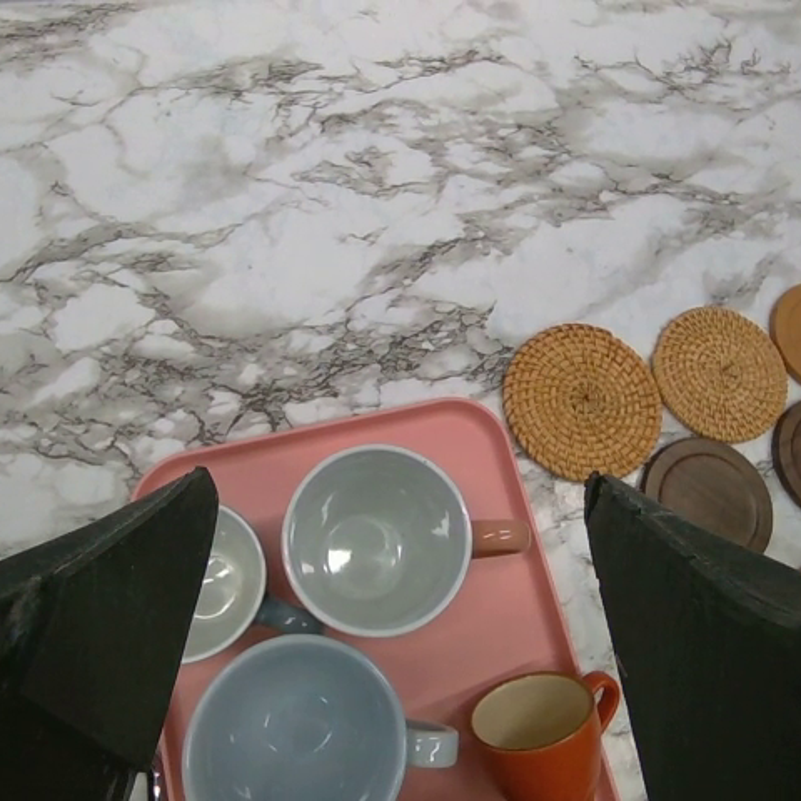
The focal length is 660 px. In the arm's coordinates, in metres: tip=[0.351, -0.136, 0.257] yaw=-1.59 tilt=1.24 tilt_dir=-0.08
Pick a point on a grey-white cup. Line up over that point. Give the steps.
Grey-white cup: at (231, 584)
Spot straight below the gripper: (351, 579)
Gap right in the picture: about -0.055 m
Gap up in the picture: about -0.003 m
Picture right, in the arm's axes = (cos(yaw), sin(yaw)) = (cos(-1.59), sin(-1.59)) = (-0.019, -1.000)
Picture up, in the arm's axes = (-sin(yaw), cos(yaw)) = (1.000, -0.019)
Move = gap right * picture right + gap up * picture up = -0.055 * (-0.019, -1.000) + (-0.003) * (1.000, -0.019) = (-0.002, 0.055) m
Goal = tip + move = (0.351, -0.136) + (-0.002, 0.055) = (0.349, -0.081) m
Length of the move = sqrt((-0.002)^2 + 0.055^2) = 0.055 m
Already lined up (within 0.02 m)? 0.055 >= 0.02, so no
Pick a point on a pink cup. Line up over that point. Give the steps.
Pink cup: at (376, 539)
Spot straight below the gripper: (351, 579)
Gap right in the picture: about 0.013 m
Gap up in the picture: about 0.021 m
Picture right, in the arm's axes = (cos(yaw), sin(yaw)) = (cos(-1.59), sin(-1.59)) = (-0.019, -1.000)
Picture up, in the arm's axes = (-sin(yaw), cos(yaw)) = (1.000, -0.019)
Move = gap right * picture right + gap up * picture up = 0.013 * (-0.019, -1.000) + 0.021 * (1.000, -0.019) = (0.021, -0.013) m
Goal = tip + move = (0.351, -0.136) + (0.021, -0.013) = (0.372, -0.149) m
Length of the move = sqrt(0.021^2 + (-0.013)^2) = 0.025 m
Already lined up (within 0.02 m)? 0.025 >= 0.02, so no
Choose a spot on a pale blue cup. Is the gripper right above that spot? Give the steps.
Pale blue cup: at (294, 726)
Spot straight below the gripper: (351, 579)
Gap right in the picture: about -0.023 m
Gap up in the picture: about -0.065 m
Picture right, in the arm's axes = (cos(yaw), sin(yaw)) = (cos(-1.59), sin(-1.59)) = (-0.019, -1.000)
Picture up, in the arm's axes = (-sin(yaw), cos(yaw)) = (1.000, -0.019)
Move = gap right * picture right + gap up * picture up = -0.023 * (-0.019, -1.000) + (-0.065) * (1.000, -0.019) = (-0.065, 0.024) m
Goal = tip + move = (0.351, -0.136) + (-0.065, 0.024) = (0.286, -0.112) m
Length of the move = sqrt((-0.065)^2 + 0.024^2) = 0.069 m
Lined up (within 0.02 m)? 0.069 >= 0.02, so no
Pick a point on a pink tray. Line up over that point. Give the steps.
Pink tray: at (456, 438)
Spot straight below the gripper: (351, 579)
Gap right in the picture: about 0.064 m
Gap up in the picture: about 0.092 m
Picture right, in the arm's axes = (cos(yaw), sin(yaw)) = (cos(-1.59), sin(-1.59)) = (-0.019, -1.000)
Picture up, in the arm's axes = (-sin(yaw), cos(yaw)) = (1.000, -0.019)
Move = gap right * picture right + gap up * picture up = 0.064 * (-0.019, -1.000) + 0.092 * (1.000, -0.019) = (0.091, -0.066) m
Goal = tip + move = (0.351, -0.136) + (0.091, -0.066) = (0.442, -0.202) m
Length of the move = sqrt(0.091^2 + (-0.066)^2) = 0.112 m
Already lined up (within 0.02 m)? 0.112 >= 0.02, so no
